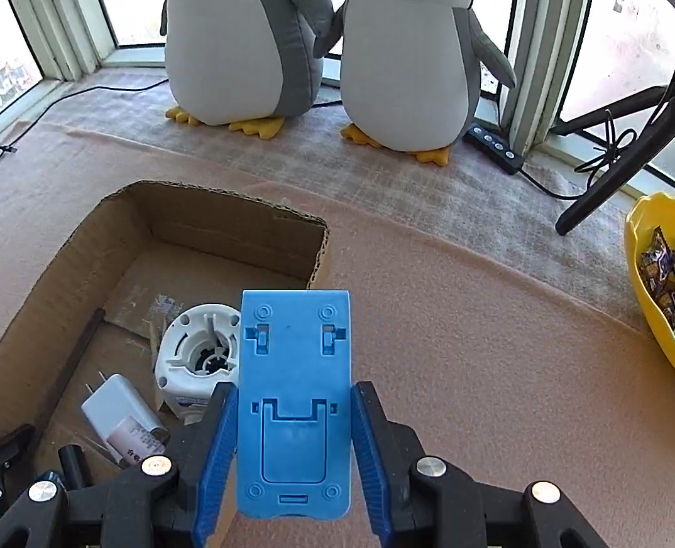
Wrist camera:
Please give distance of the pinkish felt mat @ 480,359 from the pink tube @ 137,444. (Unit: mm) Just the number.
207

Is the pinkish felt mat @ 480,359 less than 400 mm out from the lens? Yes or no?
Yes

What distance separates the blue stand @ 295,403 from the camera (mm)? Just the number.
110

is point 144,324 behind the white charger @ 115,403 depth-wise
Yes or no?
Yes

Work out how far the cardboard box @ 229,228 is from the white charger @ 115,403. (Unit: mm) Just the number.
135

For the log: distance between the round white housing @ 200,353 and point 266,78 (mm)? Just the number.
268

